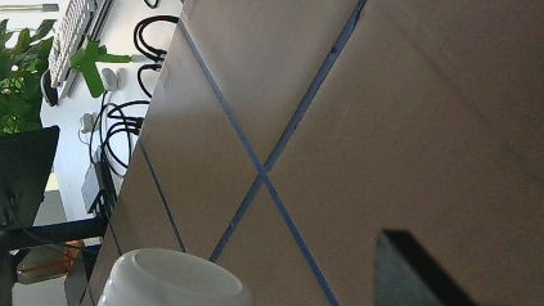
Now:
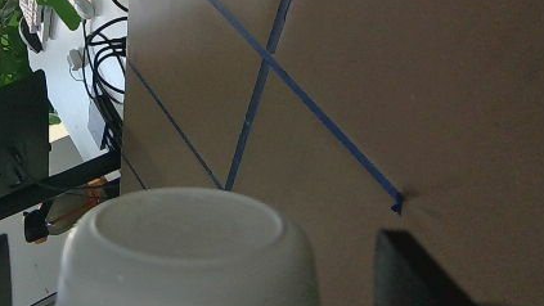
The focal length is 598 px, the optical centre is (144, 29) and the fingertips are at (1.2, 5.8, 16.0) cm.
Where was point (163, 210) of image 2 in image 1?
[174, 263]
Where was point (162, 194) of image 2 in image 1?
[173, 253]
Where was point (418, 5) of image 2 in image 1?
[389, 167]
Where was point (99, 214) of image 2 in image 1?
[136, 254]
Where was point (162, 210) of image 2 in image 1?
[173, 262]
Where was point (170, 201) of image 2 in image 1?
[178, 259]
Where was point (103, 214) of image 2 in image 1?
[138, 254]
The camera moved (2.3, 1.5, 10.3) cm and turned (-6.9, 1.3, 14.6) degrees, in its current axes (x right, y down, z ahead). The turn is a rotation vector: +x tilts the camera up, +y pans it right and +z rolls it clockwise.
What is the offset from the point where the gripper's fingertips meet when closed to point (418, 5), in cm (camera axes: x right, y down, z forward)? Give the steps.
Same point in image 1: (389, 167)
Lens distortion: small
With the camera's turn undone = (389, 167) rotated by (6.9, -1.3, -14.6) degrees = (387, 30)
Shift in x = 387 - 418 = -31 px
Pixels from centre = 387 - 144 = 243 px
Depth = (focal length * move right - pixels from centre * move ahead) / shift = (598 * 2.3 - 243 * 10.3) / (-31) = (1375.4 - 2502.9) / (-31) = -1127.5 / (-31) = 36.4 cm
Right of the camera = (x - centre x) * depth / focal length = (418 - 144) * 36.4 / 598 = 16.7 cm
Down from the camera = (y - centre y) * depth / focal length = (5 - 29) * 36.4 / 598 = -1.5 cm
From the fingertips = (right, down, depth) - fingertips = (16.7, -1.5, 36.4) - (1.2, 5.8, 16.0) = (15.5, -7.3, 20.4) cm
If I closed now, would that point be between the fingertips? no
